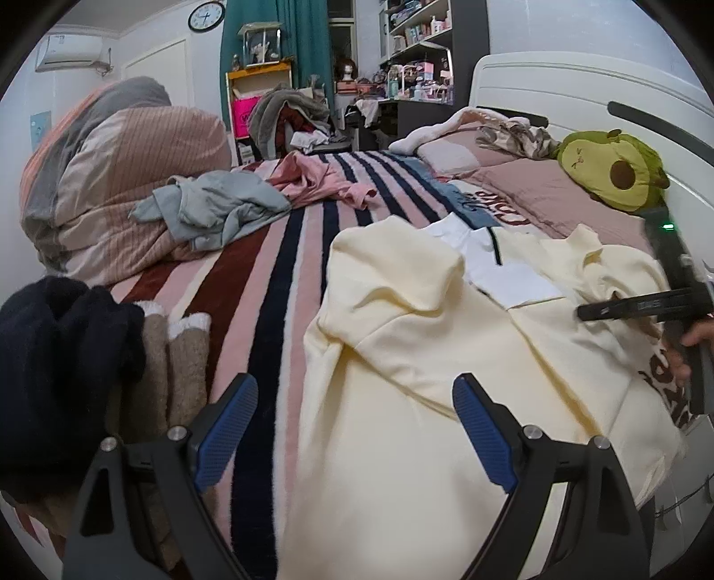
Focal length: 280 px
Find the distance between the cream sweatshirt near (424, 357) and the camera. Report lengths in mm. The depth is 234 mm.
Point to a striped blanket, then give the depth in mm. (267, 277), 363 mm
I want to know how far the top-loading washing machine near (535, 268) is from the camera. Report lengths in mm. This photo doesn't show any top-loading washing machine.
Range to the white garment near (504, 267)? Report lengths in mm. Roughly 355 mm from the viewpoint.
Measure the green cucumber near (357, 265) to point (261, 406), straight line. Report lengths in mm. This photo doesn't show any green cucumber.
